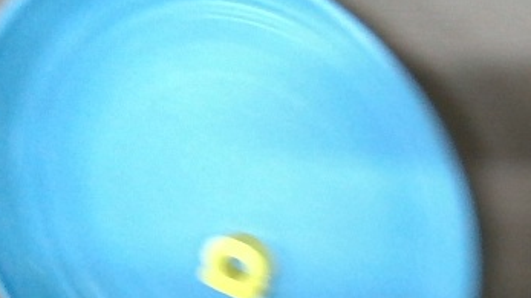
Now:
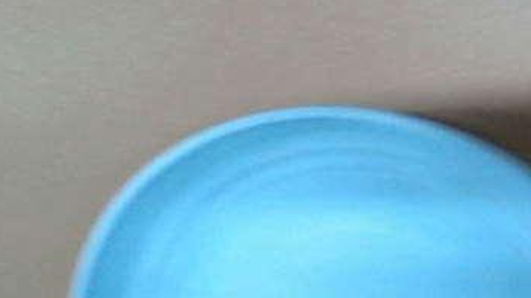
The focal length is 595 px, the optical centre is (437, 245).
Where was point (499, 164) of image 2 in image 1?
[326, 6]
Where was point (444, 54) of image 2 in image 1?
out of view
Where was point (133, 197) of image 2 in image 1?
[11, 22]
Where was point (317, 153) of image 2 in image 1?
out of view
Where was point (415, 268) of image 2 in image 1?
[271, 113]
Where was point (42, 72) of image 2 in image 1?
out of view
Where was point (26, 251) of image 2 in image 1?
out of view
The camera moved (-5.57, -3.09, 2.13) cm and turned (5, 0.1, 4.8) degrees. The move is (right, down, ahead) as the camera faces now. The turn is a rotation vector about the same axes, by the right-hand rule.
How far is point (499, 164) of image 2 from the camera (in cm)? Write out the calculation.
Match in image 1: (326, 6)
Lens distortion: small
With the camera's turn undone = (326, 6) rotated by (-5, -0.1, -4.8) degrees = (311, 74)
Disparity in x = 311 - 499 = -188 px
Pixels from centre = 311 - 437 = -126 px
Depth = (focal length · move right - pixels from centre · move ahead) / disparity = (595 · (-5.57) - (-126) · 2.13) / (-188) = (-3314.15 - (-268.38)) / (-188) = -3045.77 / (-188) = 16.2 cm
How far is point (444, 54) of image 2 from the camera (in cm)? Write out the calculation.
Match in image 1: out of view, so can't triangulate
Depth ≈ 17.6 cm
